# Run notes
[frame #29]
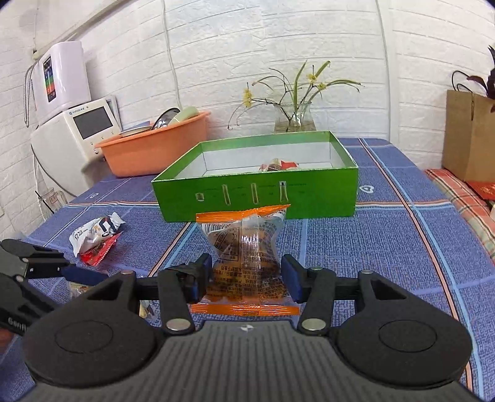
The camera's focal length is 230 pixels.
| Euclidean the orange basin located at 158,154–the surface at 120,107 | 0.455 m |
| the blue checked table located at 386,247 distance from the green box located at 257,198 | 0.169 m |
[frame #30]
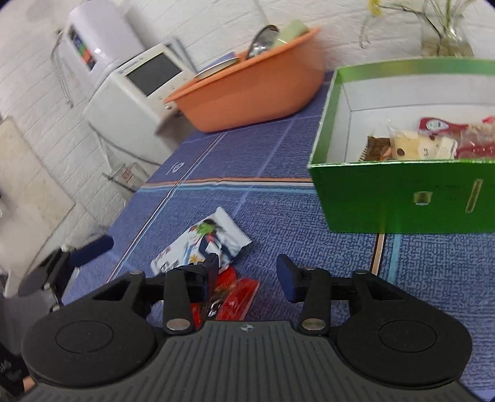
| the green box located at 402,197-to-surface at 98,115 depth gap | 0.536 m |
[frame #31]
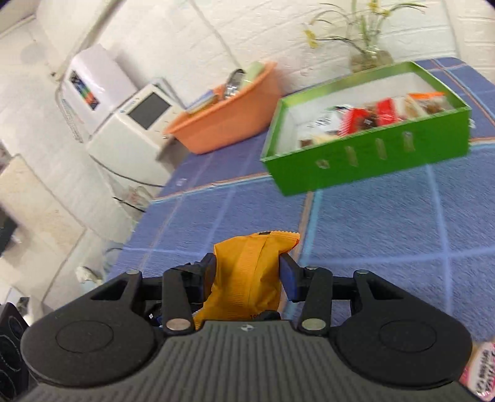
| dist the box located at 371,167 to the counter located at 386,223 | 0.075 m |
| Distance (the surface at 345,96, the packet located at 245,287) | 0.400 m |
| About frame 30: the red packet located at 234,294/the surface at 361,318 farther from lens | the red packet located at 234,294 |
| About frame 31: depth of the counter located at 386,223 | 0.212 m |
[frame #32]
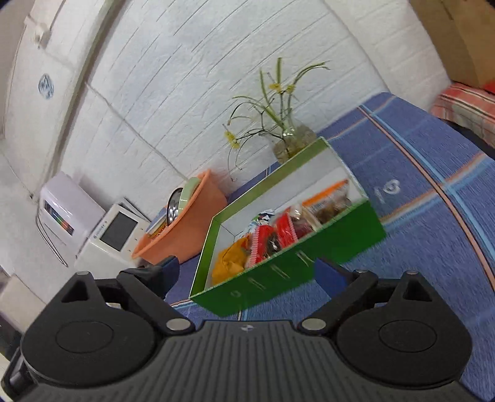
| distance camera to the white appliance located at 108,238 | 0.734 m |
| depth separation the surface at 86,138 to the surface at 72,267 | 0.207 m |
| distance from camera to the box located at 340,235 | 0.224 m |
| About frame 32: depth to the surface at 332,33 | 0.424 m |
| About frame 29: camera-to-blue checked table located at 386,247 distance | 0.220 m |
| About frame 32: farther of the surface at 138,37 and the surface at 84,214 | the surface at 84,214 |
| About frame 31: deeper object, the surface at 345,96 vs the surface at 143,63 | the surface at 143,63 |
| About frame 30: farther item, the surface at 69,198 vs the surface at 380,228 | the surface at 69,198 |
